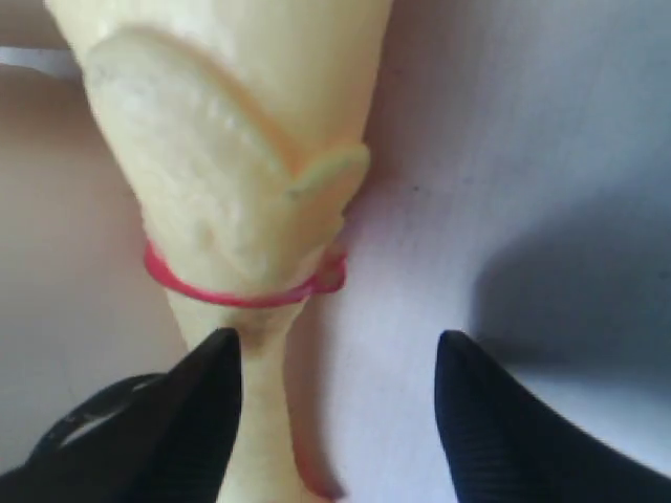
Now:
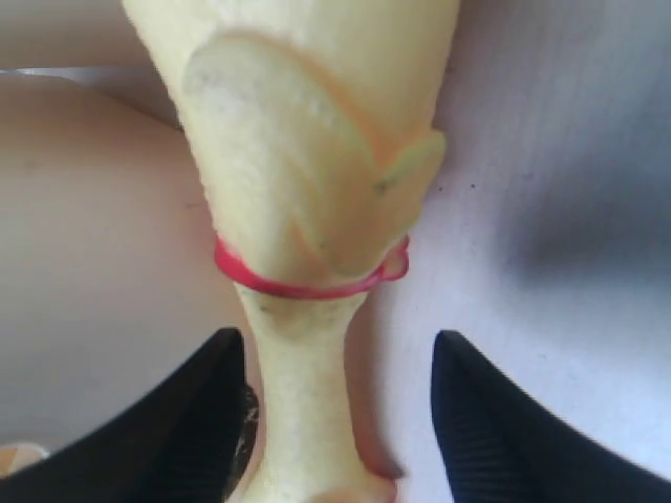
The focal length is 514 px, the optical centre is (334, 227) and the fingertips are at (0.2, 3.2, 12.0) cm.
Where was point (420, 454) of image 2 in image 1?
[361, 474]
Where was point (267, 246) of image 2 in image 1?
[185, 250]
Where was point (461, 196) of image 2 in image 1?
[404, 205]
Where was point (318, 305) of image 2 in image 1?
[245, 313]
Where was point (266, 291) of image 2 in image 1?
[190, 298]
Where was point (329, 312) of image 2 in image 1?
[259, 322]
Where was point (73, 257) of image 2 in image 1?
out of view
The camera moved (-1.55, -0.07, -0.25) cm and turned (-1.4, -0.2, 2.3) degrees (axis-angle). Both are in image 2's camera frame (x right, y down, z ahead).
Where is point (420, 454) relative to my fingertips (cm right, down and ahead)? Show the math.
In image 1: (361, 474)
Lens distortion: small
Without the rotation = (361, 474) rotated by (1.4, 0.2, -2.3) degrees = (372, 457)
Parallax in x = 372 - 420 = -48 px
Pixels from centre = 372 - 334 = 38 px
Depth = (focal length * move right - pixels from centre * move ahead) / parallax = (514 * (-1.55) - 38 * (-0.25)) / (-48) = (-796.7 - (-9.5)) / (-48) = -787.2 / (-48) = 16.4 cm
Right of the camera = (x - centre x) * depth / focal length = (420 - 334) * 16.4 / 514 = 2.7 cm
Down from the camera = (y - centre y) * depth / focal length = (454 - 227) * 16.4 / 514 = 7.2 cm
Offset = (right, down, depth) - fingertips = (2.7, 7.2, 16.4) - (0.2, 3.2, 12.0) = (2.5, 4.0, 4.4) cm
Between the fingers? no
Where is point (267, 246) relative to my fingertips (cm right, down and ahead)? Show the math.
In image 1: (185, 250)
Lens distortion: small
Without the rotation = (185, 250) rotated by (1.4, 0.2, -2.3) degrees = (188, 243)
Parallax in x = 188 - 267 = -79 px
Pixels from centre = 188 - 334 = -146 px
Depth = (focal length * move right - pixels from centre * move ahead) / parallax = (514 * (-1.55) - (-146) * (-0.25)) / (-79) = (-796.7 - 36.5) / (-79) = -833.2 / (-79) = 10.5 cm
Right of the camera = (x - centre x) * depth / focal length = (267 - 334) * 10.5 / 514 = -1.4 cm
Down from the camera = (y - centre y) * depth / focal length = (246 - 227) * 10.5 / 514 = 0.4 cm
Offset = (right, down, depth) - fingertips = (-1.4, 0.4, 10.5) - (0.2, 3.2, 12.0) = (-1.6, -2.8, -1.5) cm
Between the fingers? no
